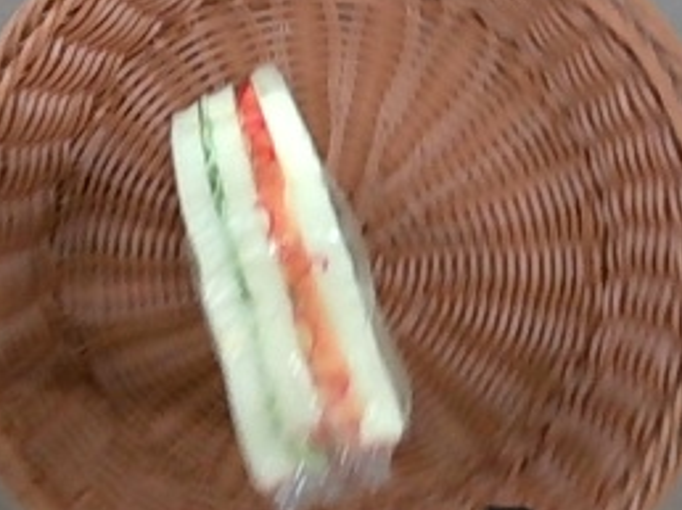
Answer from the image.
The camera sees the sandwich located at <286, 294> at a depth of 328 mm.
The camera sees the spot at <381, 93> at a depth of 397 mm.
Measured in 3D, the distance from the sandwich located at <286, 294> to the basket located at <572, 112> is 146 mm.
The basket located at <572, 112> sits 402 mm from the camera.
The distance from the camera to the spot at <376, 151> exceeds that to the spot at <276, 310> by 72 mm.
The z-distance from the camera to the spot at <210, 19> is 389 mm.
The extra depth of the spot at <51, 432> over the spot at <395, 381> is 77 mm.
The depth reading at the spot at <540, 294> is 416 mm.
